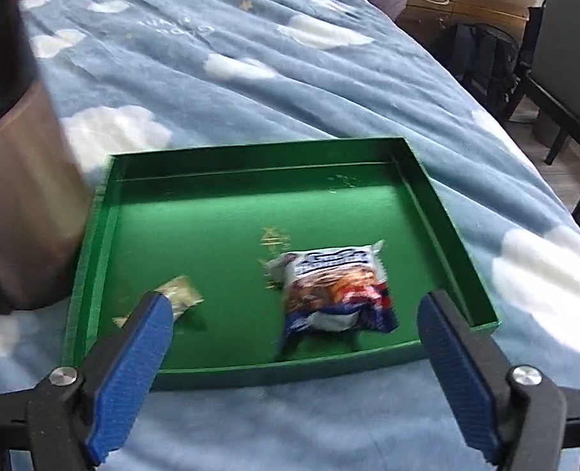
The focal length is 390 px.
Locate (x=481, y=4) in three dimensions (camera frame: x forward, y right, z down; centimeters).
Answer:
(131.0, 82.1, -95.8)

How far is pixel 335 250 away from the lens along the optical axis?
0.931ft

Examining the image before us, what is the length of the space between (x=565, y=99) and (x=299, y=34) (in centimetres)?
69.4

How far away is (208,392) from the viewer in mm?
242

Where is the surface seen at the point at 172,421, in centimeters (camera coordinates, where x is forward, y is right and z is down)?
(22.5, -7.4, 12.1)

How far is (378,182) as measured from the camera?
1.250 feet

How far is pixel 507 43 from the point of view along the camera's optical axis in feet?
4.055

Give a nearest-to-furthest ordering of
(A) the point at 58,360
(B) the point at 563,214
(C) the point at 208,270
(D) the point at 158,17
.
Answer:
(A) the point at 58,360, (C) the point at 208,270, (B) the point at 563,214, (D) the point at 158,17

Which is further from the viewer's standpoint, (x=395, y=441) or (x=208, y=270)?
(x=208, y=270)

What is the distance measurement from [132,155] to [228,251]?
136 millimetres

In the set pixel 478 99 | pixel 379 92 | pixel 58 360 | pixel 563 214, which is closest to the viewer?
pixel 58 360

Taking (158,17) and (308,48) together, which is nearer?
(308,48)

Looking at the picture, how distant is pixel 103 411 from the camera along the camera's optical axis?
0.227ft

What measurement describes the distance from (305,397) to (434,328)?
165 mm

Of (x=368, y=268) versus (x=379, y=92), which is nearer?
(x=368, y=268)

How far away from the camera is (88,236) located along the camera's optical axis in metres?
0.283

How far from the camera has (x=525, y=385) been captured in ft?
0.223

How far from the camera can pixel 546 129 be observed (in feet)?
4.418

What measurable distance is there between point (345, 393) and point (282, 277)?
3.89 inches

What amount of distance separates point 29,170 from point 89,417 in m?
0.207

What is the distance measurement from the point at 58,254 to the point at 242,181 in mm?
185

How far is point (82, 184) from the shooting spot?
294 mm

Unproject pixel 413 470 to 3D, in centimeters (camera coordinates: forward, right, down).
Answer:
(20.6, 7.5, 14.9)
